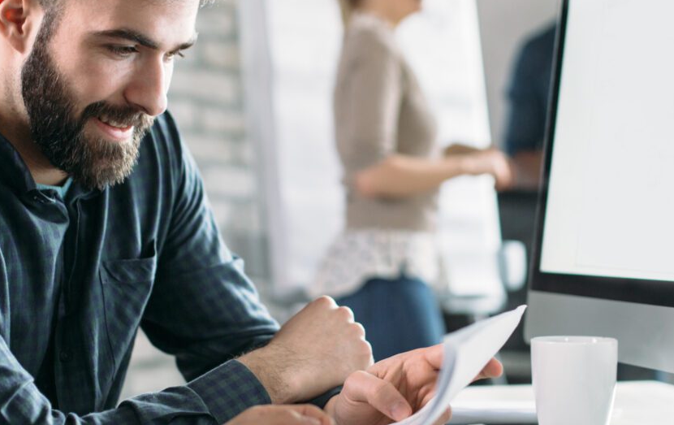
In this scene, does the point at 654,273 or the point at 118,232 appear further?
the point at 118,232

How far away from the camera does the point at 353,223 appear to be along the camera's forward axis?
2693mm

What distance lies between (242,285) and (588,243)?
45cm

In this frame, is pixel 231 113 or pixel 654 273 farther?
pixel 231 113

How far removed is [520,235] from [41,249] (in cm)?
185

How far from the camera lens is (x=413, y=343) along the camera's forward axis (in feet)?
8.27

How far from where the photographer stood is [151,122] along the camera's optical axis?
1.31 meters

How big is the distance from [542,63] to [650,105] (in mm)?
2383

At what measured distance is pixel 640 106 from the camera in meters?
1.09

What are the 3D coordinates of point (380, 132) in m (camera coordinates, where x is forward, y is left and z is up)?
(2.59, -0.10, 0.19)

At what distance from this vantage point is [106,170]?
48.2 inches

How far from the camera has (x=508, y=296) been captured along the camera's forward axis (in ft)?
9.67

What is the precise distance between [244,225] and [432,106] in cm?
70

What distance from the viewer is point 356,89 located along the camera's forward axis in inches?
103

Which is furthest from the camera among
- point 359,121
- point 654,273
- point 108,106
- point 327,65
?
point 327,65

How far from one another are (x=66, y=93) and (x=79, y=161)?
82mm

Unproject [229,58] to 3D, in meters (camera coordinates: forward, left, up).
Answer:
(3.45, 0.33, 0.47)

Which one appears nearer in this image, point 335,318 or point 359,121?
point 335,318

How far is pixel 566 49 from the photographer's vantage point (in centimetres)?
124

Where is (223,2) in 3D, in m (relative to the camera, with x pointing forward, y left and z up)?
(3.40, 0.35, 0.64)

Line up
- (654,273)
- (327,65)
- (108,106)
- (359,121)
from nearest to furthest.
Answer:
(654,273) < (108,106) < (359,121) < (327,65)

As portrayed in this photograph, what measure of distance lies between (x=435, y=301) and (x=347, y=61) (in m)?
0.66

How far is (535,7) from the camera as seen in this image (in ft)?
13.0
